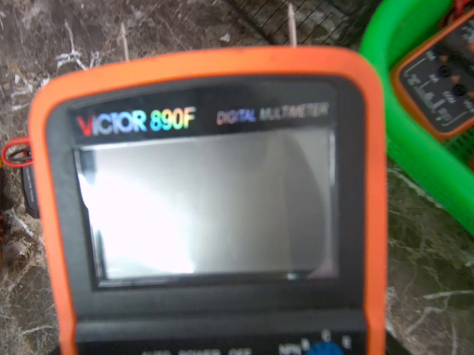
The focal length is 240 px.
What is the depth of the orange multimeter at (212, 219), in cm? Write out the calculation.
True span ≈ 8.1 cm
Opposite edges: (41, 219), (386, 219)
Span in the image = 386 - 41 = 345 px
Depth = focal length × true span / span in the image = 240 × 8.1 / 345 = 5.6 cm
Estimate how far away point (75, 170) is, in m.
0.057
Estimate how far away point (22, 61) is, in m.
0.303
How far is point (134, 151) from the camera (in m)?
0.056
